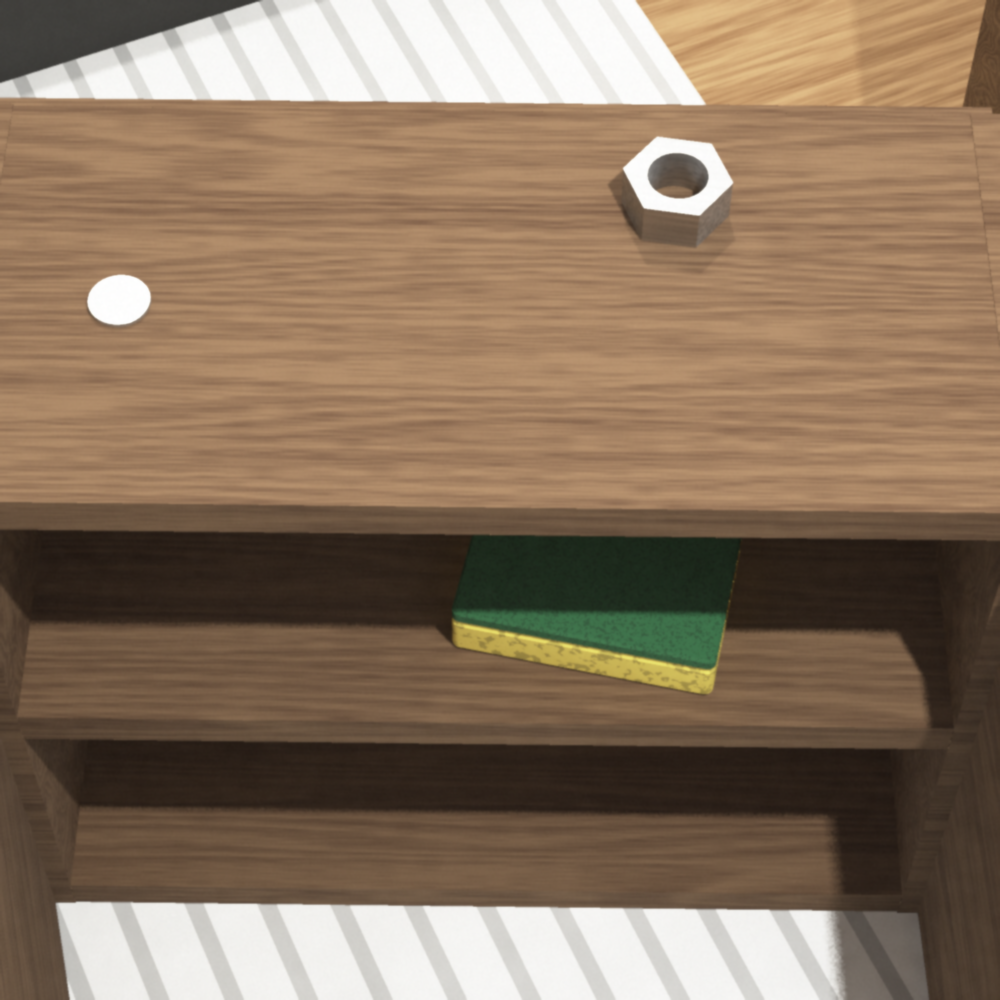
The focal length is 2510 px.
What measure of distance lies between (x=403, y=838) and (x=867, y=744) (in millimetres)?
214

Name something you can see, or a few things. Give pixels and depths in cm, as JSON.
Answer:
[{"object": "nut", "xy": [680, 171], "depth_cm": 85.4}]

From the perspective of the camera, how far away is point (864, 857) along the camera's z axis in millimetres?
1022

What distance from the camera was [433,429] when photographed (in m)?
0.803

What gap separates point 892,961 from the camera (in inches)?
39.88

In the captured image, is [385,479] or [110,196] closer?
[385,479]

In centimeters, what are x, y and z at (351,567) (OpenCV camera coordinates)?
(-5.5, 2.5, 93.7)

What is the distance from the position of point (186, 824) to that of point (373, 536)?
6.59 inches

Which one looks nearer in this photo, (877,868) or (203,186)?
(203,186)

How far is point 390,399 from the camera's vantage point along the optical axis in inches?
31.86

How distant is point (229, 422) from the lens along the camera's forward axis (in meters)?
0.804

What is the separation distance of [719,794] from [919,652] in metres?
0.152

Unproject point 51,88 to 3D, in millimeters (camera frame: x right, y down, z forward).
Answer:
(-229, -210, 1282)

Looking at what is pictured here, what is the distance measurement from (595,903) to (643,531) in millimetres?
274

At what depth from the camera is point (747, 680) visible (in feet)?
2.984

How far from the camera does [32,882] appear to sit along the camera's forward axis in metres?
0.926

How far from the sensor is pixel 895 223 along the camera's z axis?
33.53 inches

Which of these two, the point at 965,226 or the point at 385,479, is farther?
the point at 965,226
